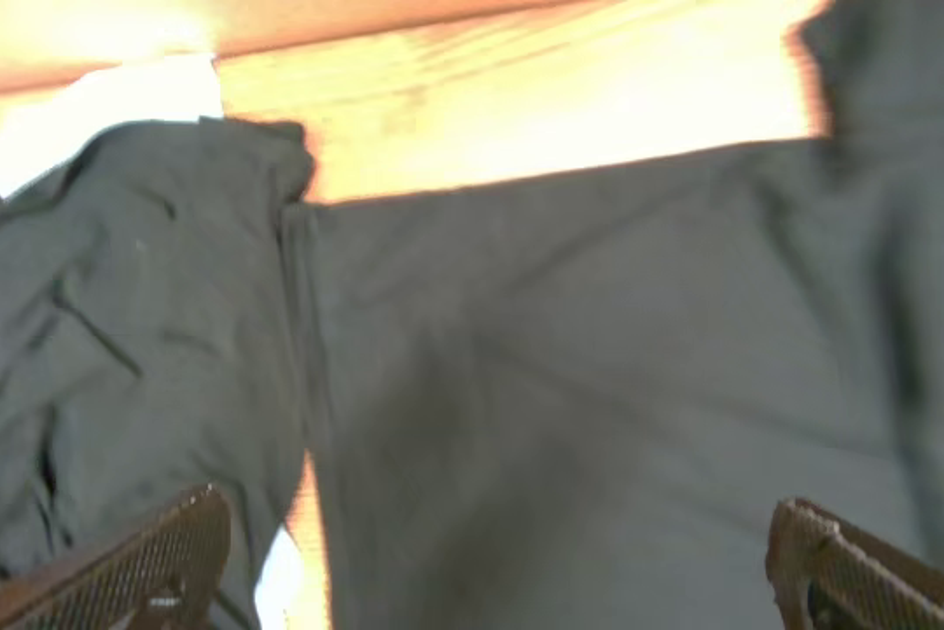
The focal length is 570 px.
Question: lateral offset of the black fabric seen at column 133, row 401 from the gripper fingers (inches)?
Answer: 9.6 inches to the left

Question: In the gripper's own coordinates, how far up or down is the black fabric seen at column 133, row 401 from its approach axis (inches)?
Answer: 5.6 inches down

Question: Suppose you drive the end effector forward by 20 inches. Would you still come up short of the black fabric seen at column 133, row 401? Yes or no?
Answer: No

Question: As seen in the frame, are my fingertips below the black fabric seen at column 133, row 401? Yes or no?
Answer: Yes

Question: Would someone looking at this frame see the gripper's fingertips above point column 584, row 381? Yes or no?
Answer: No

